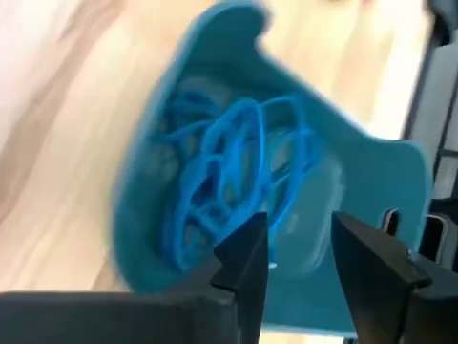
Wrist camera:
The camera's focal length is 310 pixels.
how far r the fingers from the blue basket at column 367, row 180
Use millimetres. No need to be exact. Spell it out.
Answer:
one hundred two millimetres
